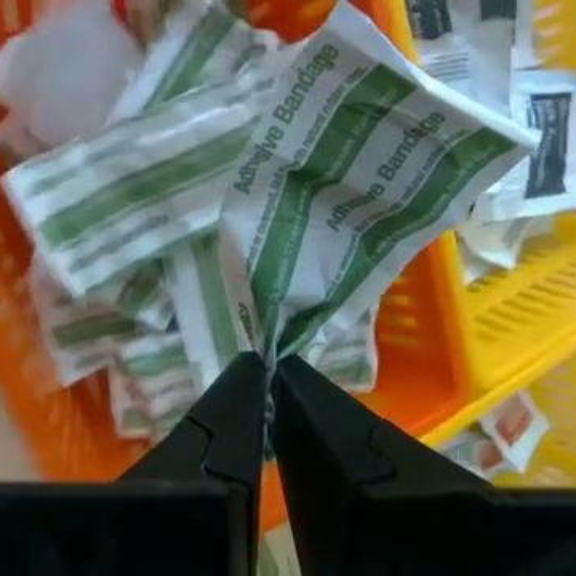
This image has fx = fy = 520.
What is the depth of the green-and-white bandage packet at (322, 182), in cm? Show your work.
Actual size ≈ 3.9 cm
Opposite edges: (256, 128), (411, 256)
Size in pixels = √((411 − 256)² + (256 − 128)²) = 201 px
Distance = focal length × actual size ÷ size in pixels = 520 × 3.9 ÷ 201 = 10.1 cm
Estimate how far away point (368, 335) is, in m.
0.16
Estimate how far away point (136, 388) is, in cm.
15.1
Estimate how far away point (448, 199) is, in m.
0.10
